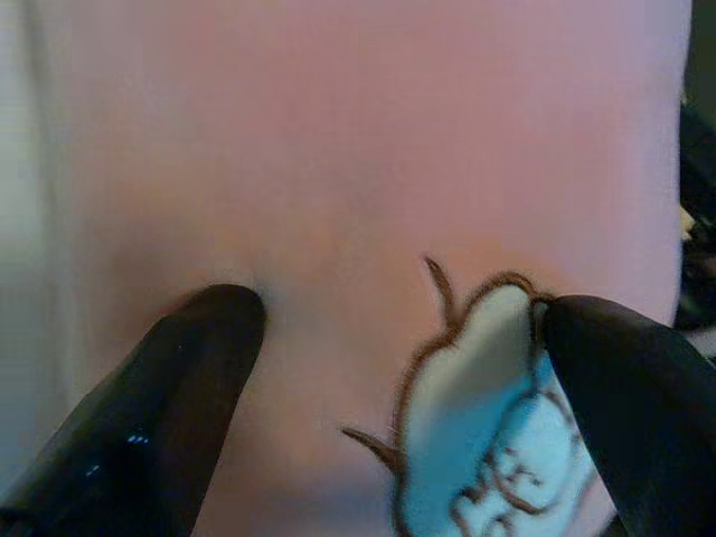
estimated depth of pixel (552, 29) - 104 mm.
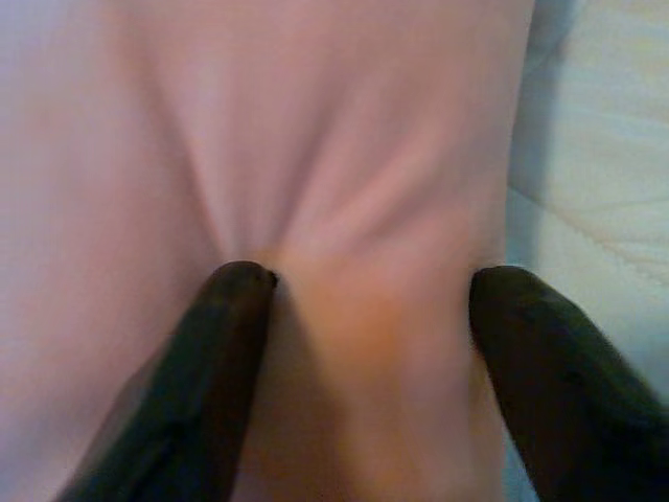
estimated depth of pixel (601, 201) - 134 mm.
